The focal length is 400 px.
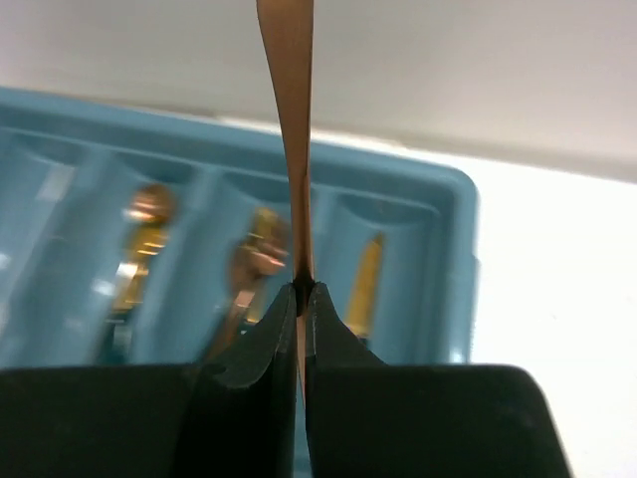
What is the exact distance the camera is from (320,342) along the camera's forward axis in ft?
0.293

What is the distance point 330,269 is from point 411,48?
213mm

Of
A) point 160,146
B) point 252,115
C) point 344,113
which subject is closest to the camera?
point 160,146

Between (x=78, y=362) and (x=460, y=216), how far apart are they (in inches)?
15.09

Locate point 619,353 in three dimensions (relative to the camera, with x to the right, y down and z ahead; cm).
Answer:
(29.6, 11.0, 38.5)

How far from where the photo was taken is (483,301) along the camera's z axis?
40.4 centimetres

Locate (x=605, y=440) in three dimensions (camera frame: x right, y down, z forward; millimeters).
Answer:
(262, 183, 358)

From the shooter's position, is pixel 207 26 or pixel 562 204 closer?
pixel 207 26

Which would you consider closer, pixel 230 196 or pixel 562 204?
pixel 230 196

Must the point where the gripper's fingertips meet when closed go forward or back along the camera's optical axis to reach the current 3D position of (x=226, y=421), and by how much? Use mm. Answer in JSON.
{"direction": "back", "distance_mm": 105}

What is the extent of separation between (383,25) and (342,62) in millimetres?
55

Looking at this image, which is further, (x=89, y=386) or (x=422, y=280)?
(x=422, y=280)

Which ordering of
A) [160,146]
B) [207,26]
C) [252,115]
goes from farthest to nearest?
[252,115]
[160,146]
[207,26]

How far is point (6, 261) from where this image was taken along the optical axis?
0.412m

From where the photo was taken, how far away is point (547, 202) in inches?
17.50

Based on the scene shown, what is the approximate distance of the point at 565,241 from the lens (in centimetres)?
42.7

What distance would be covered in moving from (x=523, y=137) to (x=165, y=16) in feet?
1.225

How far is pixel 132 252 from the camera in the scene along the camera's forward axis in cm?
41.1

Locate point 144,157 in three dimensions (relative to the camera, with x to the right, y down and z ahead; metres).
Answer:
(-0.183, -0.088, 0.408)

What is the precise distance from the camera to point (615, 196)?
17.60 inches

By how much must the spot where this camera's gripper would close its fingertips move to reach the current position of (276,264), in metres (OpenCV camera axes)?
(-0.039, 0.003, 0.246)

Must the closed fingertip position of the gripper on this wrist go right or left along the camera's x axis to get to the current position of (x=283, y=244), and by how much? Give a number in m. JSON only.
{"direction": "left", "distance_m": 0.033}

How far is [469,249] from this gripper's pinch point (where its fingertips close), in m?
0.222

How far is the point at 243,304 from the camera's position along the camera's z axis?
386 mm

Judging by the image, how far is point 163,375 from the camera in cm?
3.4

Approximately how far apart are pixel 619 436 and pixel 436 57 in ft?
1.254

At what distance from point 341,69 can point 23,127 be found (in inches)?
13.42
